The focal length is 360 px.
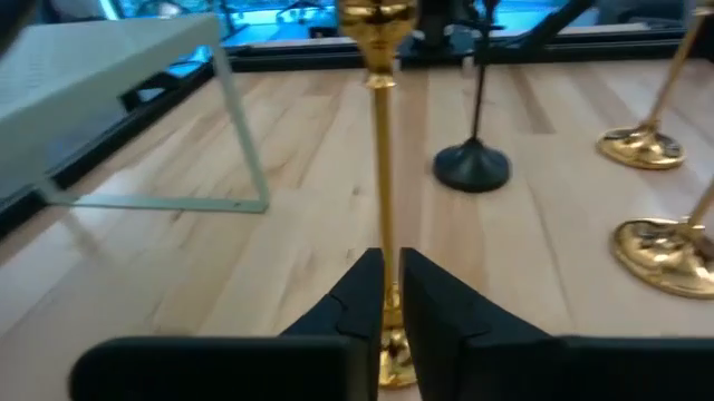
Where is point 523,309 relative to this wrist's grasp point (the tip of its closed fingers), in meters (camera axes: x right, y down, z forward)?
(0.091, 0.045, 0.111)

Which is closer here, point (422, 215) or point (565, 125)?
point (422, 215)

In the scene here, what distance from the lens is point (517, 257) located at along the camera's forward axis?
252 millimetres

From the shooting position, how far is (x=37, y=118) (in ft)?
0.417

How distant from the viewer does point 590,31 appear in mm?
589

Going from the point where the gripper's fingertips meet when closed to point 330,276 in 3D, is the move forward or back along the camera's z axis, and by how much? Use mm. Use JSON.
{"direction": "forward", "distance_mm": 145}

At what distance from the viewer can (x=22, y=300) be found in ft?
0.862

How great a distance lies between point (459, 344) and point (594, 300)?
0.209 meters

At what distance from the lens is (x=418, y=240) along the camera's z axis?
0.275 metres

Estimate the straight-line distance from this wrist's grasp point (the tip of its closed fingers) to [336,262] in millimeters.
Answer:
159

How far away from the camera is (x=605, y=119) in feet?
1.290

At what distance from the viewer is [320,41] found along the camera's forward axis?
72.5 cm

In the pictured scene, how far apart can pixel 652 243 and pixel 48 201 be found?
20.53 inches

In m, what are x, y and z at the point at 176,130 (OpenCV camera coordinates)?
(-0.239, -0.097, 0.470)

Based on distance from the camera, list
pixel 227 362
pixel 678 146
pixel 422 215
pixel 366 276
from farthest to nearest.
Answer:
pixel 678 146 → pixel 422 215 → pixel 366 276 → pixel 227 362

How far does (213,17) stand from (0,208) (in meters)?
0.288

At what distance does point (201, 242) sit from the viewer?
294 mm

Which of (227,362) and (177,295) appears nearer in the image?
(227,362)

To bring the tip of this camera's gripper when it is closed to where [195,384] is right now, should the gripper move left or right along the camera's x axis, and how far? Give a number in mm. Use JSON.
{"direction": "left", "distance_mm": 27}

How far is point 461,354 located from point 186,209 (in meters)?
0.325

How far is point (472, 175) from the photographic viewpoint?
31.4 centimetres

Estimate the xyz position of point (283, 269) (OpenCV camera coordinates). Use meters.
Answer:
(-0.055, 0.047, 0.264)

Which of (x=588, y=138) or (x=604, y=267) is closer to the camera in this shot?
(x=604, y=267)

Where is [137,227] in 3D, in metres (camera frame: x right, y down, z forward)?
(-0.196, 0.020, 0.317)

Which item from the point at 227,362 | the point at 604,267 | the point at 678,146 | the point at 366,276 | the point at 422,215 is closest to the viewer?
the point at 227,362

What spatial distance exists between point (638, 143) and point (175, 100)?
586 mm
